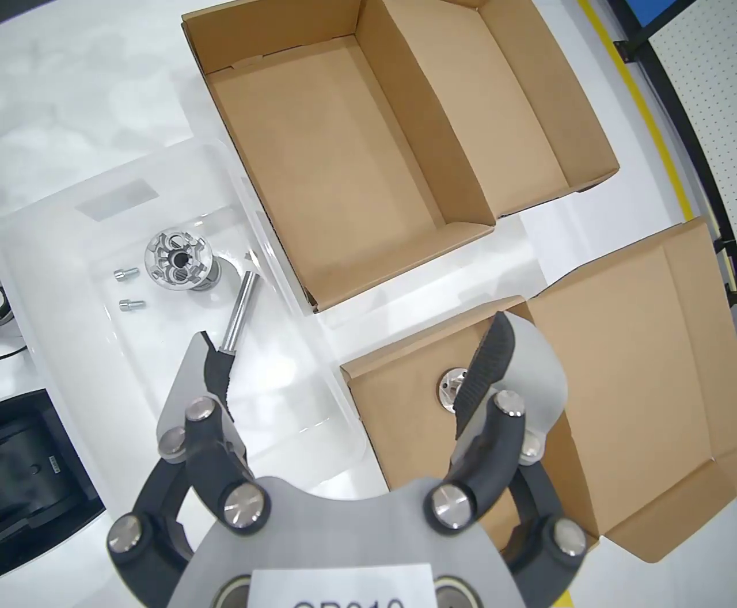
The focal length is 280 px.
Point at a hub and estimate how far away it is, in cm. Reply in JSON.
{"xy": [175, 266], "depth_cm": 25.5}
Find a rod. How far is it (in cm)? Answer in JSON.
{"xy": [241, 311], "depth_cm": 31.2}
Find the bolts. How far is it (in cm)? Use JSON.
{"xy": [125, 274], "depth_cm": 29.8}
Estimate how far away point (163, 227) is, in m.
0.307
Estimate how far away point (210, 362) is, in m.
0.099
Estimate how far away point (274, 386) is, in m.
0.316
